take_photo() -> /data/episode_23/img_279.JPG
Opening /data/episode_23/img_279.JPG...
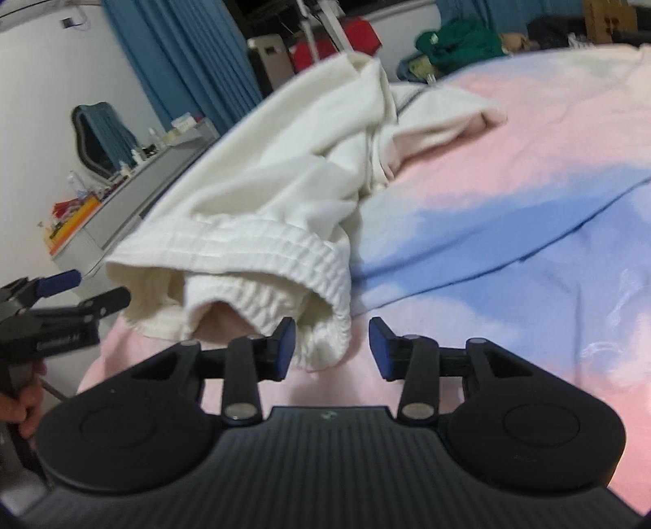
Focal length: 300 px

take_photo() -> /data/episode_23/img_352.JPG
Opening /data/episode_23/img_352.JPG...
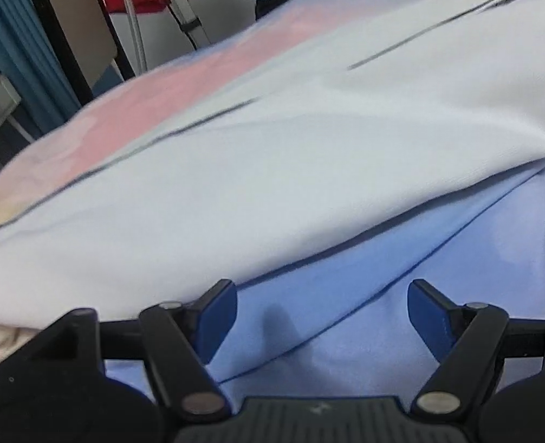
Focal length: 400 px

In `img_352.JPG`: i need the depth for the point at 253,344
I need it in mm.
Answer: 208mm
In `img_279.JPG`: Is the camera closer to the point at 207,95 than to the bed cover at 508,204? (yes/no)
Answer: No
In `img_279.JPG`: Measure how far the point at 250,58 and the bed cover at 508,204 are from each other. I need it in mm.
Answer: 968mm
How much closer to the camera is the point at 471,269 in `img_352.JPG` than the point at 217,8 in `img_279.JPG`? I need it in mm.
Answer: 1051mm
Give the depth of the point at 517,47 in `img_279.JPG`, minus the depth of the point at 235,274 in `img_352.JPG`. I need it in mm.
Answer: 745mm
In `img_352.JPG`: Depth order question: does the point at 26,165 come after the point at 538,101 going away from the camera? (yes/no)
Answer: Yes
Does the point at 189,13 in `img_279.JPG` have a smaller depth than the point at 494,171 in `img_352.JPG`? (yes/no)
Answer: No
